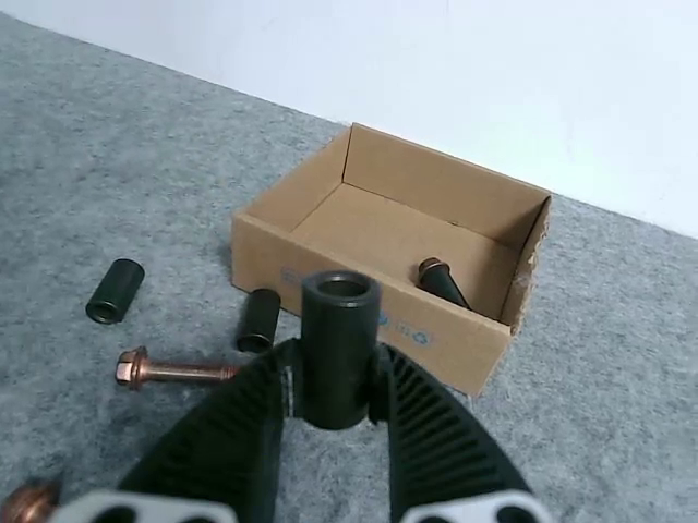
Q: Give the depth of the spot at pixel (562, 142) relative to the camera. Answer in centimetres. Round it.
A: I'd estimate 42 centimetres.
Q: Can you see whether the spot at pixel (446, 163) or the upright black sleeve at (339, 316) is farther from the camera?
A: The spot at pixel (446, 163), I'd say.
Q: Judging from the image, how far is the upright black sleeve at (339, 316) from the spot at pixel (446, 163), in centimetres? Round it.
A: That's roughly 25 centimetres.
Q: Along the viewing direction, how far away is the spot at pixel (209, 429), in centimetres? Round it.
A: Close to 9 centimetres.
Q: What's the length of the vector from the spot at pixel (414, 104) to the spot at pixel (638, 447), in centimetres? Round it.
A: Approximately 33 centimetres.
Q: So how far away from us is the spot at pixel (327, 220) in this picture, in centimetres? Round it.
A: I'd estimate 35 centimetres.
